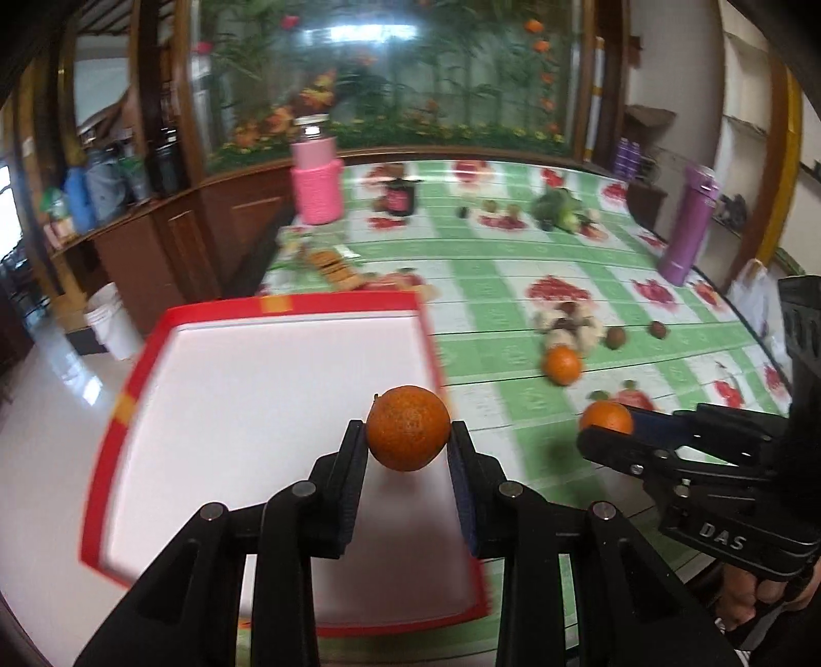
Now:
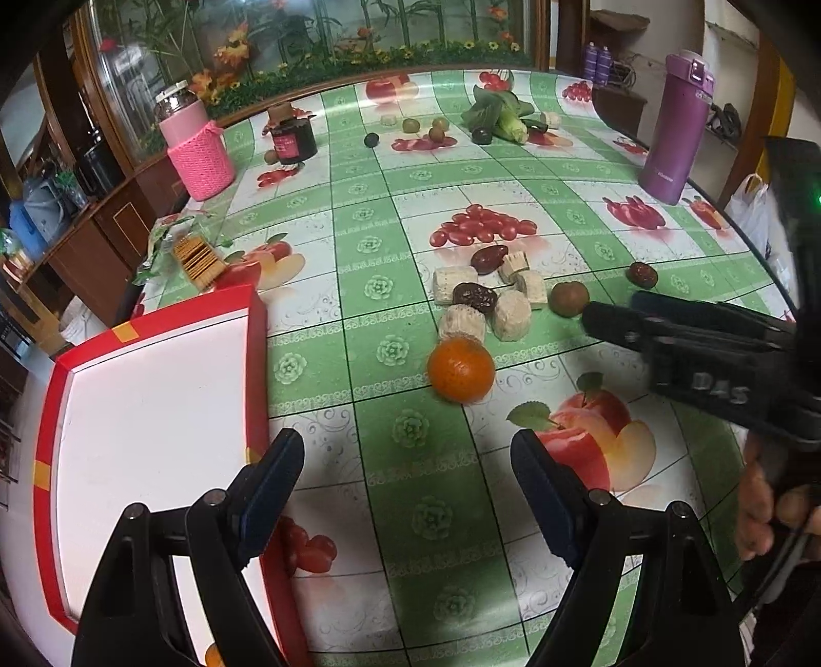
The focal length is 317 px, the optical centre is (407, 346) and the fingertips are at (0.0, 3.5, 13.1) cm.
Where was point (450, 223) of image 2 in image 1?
[535, 284]
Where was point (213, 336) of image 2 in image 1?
[375, 326]
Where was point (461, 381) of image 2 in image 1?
[568, 372]
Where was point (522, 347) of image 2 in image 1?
[590, 361]
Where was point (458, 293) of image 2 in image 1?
[558, 323]
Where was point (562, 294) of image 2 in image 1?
[612, 334]
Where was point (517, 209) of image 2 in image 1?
[577, 282]
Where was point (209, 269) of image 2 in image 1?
[351, 278]
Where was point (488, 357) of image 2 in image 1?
[579, 361]
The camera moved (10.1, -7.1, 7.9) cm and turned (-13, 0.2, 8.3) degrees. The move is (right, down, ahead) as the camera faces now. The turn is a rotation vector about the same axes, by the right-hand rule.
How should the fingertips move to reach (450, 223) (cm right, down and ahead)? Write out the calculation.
In image 1: (535, 284)
Lens distortion: too large to triangulate
Estimated depth ≈ 25.0 cm
Right of the camera ≈ 3.6 cm
Down from the camera ≈ -10.3 cm
Offset = (right, down, depth) - fingertips = (3.6, -10.3, 25.0) - (0.0, 3.5, 13.1) = (3.6, -13.8, 11.9) cm
Is that point where the fingertips would close? no
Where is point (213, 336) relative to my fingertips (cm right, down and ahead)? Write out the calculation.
In image 1: (375, 326)
Lens distortion: too large to triangulate
Estimated depth ≈ 20.1 cm
Right of the camera ≈ -14.2 cm
Down from the camera ≈ -0.7 cm
Offset = (right, down, depth) - fingertips = (-14.2, -0.7, 20.1) - (0.0, 3.5, 13.1) = (-14.2, -4.2, 7.0) cm
Is that point where the fingertips would close? no
